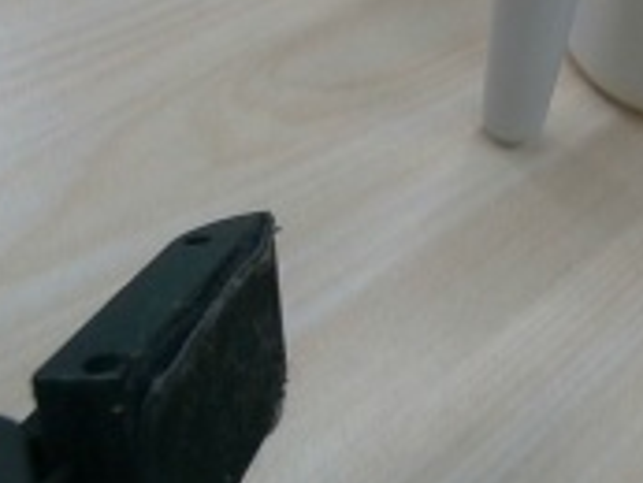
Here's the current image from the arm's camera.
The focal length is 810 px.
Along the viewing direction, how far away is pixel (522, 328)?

approximately 17.7cm

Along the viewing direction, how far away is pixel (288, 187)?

approximately 20.3cm

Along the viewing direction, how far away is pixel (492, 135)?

approximately 21.0cm

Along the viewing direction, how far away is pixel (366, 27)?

approximately 24.0cm

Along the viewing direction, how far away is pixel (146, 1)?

approximately 24.6cm

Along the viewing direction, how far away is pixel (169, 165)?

approximately 20.7cm

